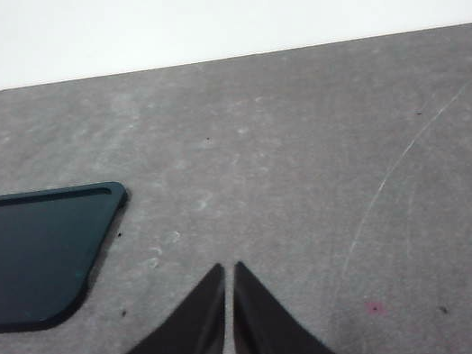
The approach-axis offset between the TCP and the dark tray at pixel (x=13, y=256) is 0.185 meters.
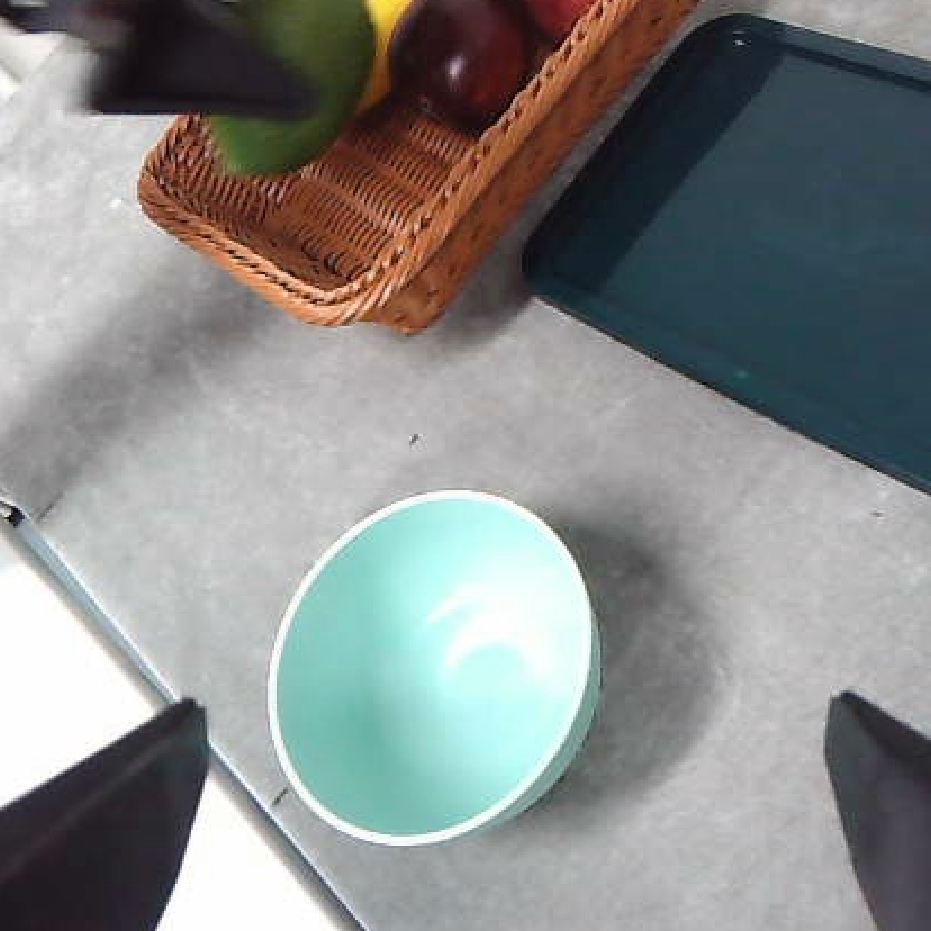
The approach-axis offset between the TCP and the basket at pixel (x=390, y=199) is 0.432 meters.
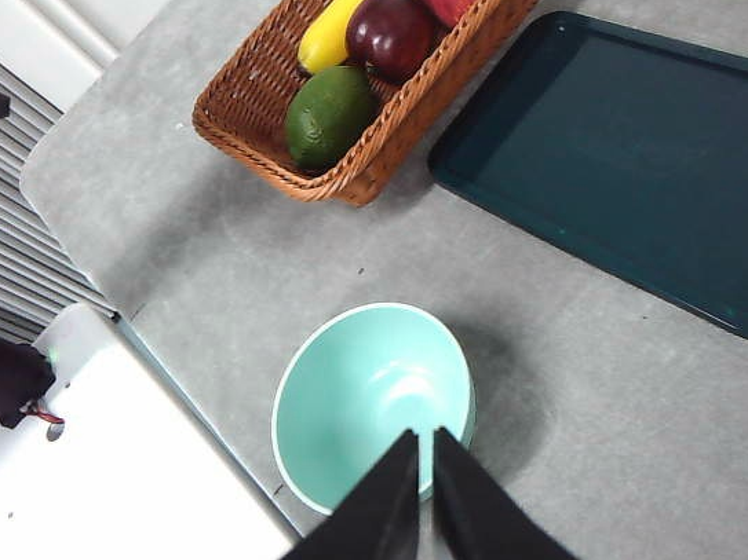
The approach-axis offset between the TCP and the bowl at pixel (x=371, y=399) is 0.240 meters.
